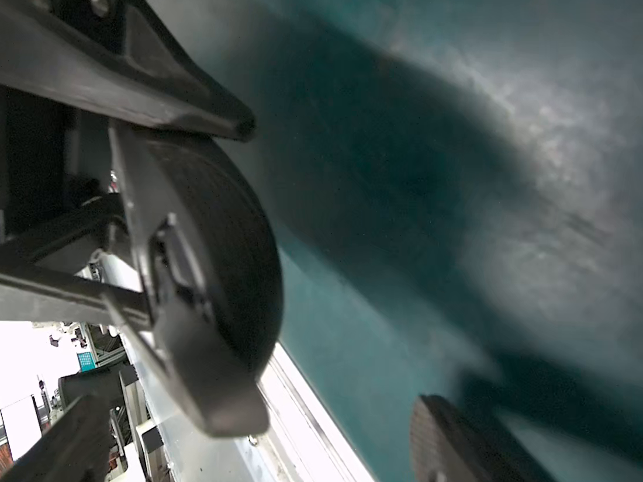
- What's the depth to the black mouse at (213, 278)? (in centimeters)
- 7.5 cm from the camera.
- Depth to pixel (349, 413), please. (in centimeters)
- Close to 14.6 cm.
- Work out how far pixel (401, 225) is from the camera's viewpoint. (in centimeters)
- About 10.5 cm.
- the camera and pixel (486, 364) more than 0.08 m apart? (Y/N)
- Y
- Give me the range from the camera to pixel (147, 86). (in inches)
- 3.3 in from the camera.
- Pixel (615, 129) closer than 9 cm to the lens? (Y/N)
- Y
